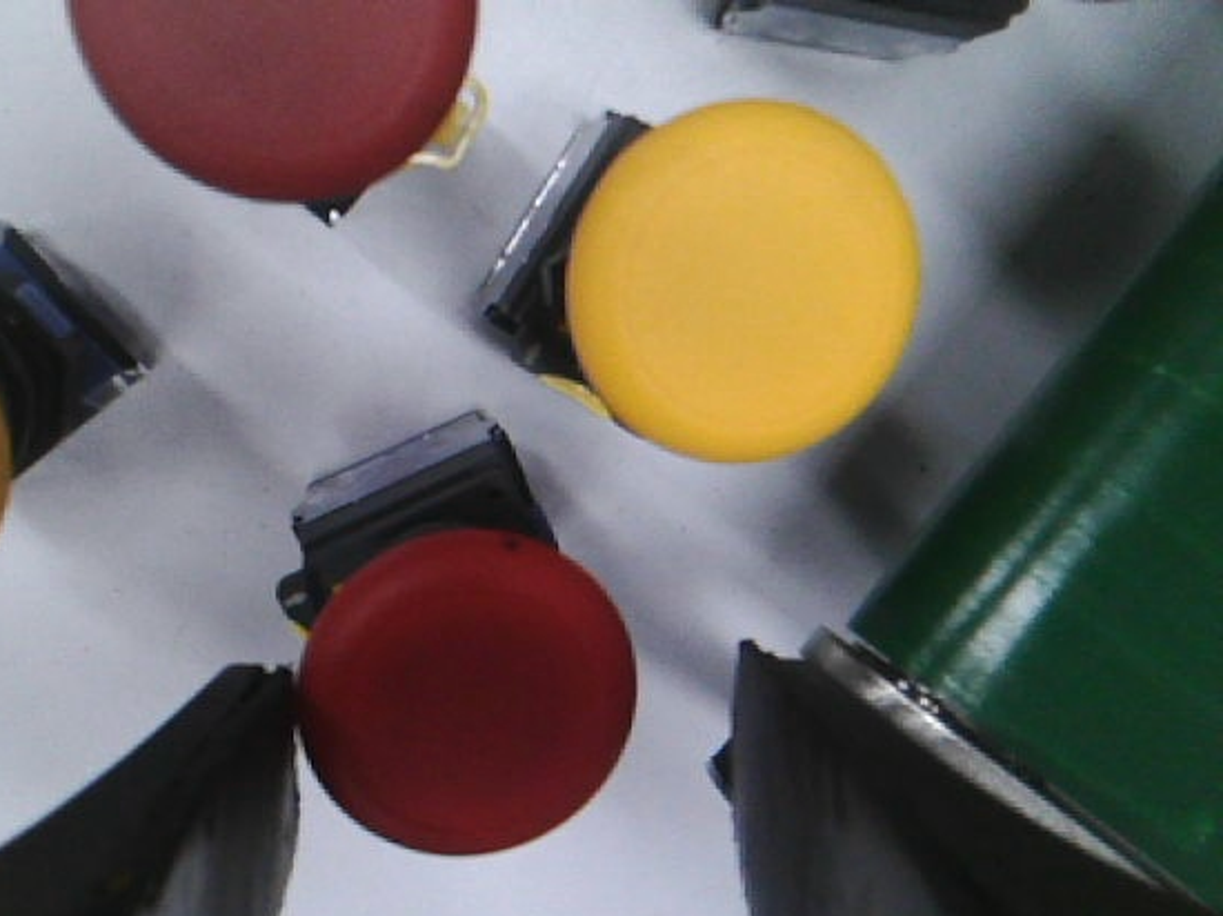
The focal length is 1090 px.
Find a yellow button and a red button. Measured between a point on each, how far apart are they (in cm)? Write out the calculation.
Yellow button: at (746, 265), depth ~ 11.4 cm
Red button: at (470, 665), depth ~ 11.9 cm
Difference across the image ~ 5.2 cm
Depth difference = 11.9 - 11.4 = 0.5 cm
Total distance = sqrt(difference across the image**2 + depth difference**2) = sqrt(5.2**2 + 0.5**2) = 5.2 cm
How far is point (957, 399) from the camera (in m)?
0.203
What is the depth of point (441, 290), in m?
0.185
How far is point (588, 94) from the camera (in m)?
0.181
